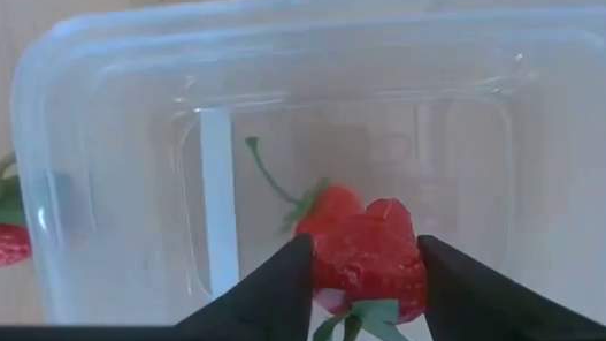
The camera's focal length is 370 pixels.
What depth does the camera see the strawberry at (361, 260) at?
10 cm
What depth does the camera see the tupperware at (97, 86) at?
15 cm
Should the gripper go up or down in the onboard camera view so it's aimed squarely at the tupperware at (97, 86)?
up
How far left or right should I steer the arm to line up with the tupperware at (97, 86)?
left: 10 cm
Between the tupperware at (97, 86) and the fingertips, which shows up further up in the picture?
the tupperware at (97, 86)
